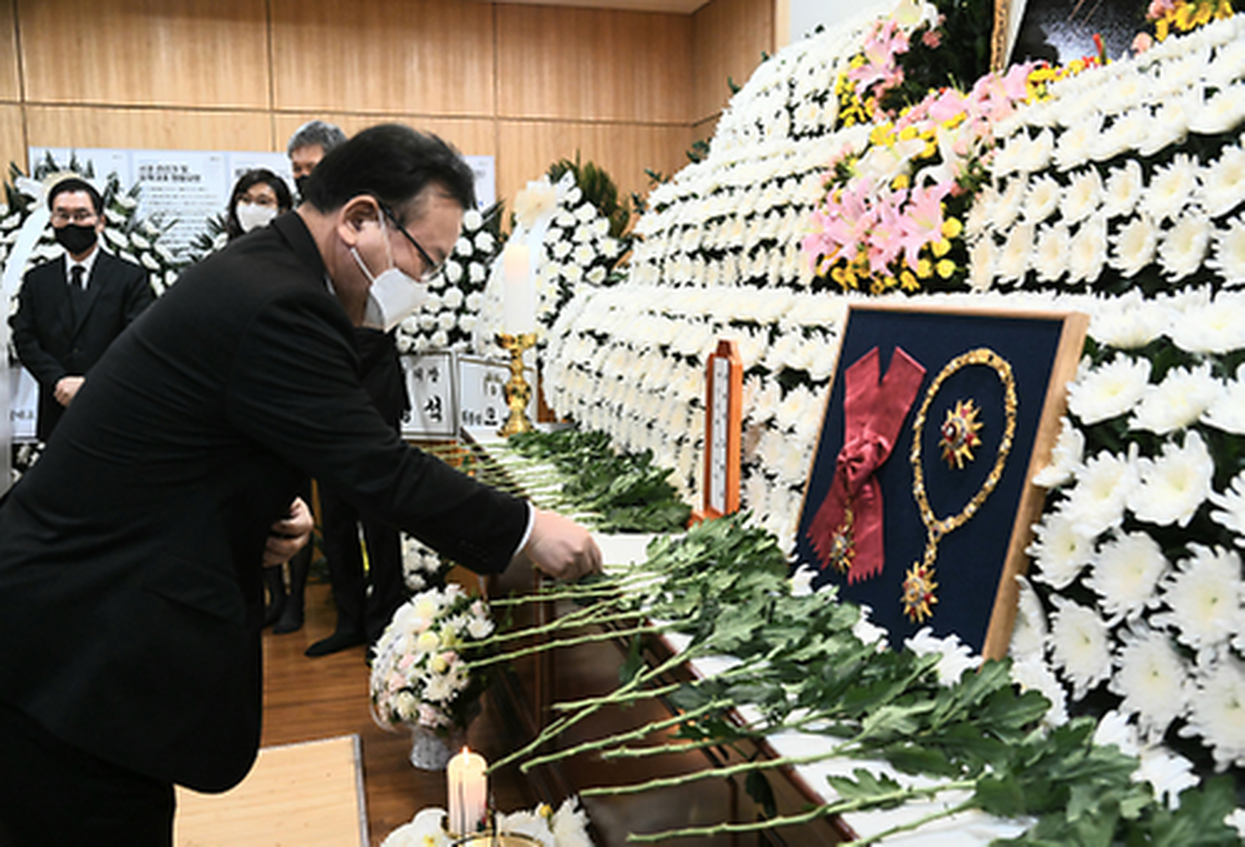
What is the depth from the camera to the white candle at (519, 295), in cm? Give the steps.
Edges: (519, 243), (518, 336)
Actual span across the line of sight: about 26.8 cm
Span in pixels = sqrt((519 - 518)^2 + (336 - 243)^2) = 93 px
Focal length: about 930 px
Distance = focal length * actual span / span in pixels = 930 * 26.8 / 93 = 268.0 cm
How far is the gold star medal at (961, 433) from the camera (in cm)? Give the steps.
Edges: (967, 399), (957, 469)
Actual span across the line of sight: about 8.4 cm
Span in pixels = sqrt((967 - 957)^2 + (469 - 399)^2) = 71 px
Distance = focal length * actual span / span in pixels = 930 * 8.4 / 71 = 110.0 cm
